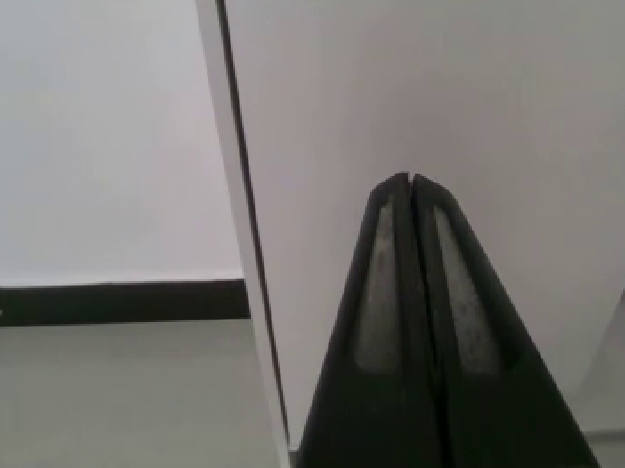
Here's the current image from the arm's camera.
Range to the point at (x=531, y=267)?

0.349 m.

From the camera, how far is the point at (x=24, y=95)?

About 0.587 m from the camera.

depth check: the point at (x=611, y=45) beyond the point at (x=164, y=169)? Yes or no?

No

